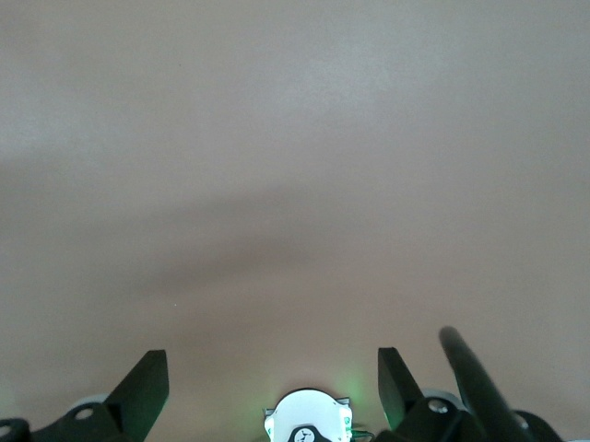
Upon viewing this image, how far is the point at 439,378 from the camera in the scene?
74.2 centimetres

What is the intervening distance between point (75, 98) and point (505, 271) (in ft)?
2.76

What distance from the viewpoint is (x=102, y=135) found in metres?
0.62

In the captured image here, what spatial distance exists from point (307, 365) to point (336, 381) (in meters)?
0.07

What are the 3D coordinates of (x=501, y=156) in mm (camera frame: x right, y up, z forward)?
(361, 117, 625)

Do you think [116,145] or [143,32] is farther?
[116,145]

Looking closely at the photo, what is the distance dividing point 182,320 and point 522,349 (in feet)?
2.28

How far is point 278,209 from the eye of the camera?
65.2 cm

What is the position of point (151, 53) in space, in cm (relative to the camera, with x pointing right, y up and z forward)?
(-24.1, 28.0, 58.6)

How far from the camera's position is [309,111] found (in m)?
0.61

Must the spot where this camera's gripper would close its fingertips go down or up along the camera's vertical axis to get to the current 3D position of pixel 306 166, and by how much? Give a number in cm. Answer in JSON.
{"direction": "up", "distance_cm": 15.9}

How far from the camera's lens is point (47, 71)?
594 millimetres

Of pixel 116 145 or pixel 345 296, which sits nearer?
pixel 116 145

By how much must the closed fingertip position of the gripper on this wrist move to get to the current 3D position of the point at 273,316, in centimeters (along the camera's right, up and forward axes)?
(-3.7, -12.7, 54.4)

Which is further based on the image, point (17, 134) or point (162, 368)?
point (17, 134)

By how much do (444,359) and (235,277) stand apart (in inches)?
18.13

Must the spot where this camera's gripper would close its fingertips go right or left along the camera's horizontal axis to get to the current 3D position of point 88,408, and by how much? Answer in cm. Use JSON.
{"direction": "left", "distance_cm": 5.2}

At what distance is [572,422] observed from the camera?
767mm

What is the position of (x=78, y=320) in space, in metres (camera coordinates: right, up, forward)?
(-0.441, -0.199, 0.713)

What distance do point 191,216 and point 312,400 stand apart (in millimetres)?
448

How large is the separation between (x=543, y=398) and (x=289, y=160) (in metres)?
0.73

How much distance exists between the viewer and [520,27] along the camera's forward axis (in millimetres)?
572

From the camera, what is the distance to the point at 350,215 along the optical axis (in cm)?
65.4

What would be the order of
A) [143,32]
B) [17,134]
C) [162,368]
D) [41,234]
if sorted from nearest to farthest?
[162,368], [143,32], [17,134], [41,234]

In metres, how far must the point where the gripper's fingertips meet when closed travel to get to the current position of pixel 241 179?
0.50

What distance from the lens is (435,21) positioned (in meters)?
0.57

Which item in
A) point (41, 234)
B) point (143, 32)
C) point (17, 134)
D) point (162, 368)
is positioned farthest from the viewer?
point (41, 234)
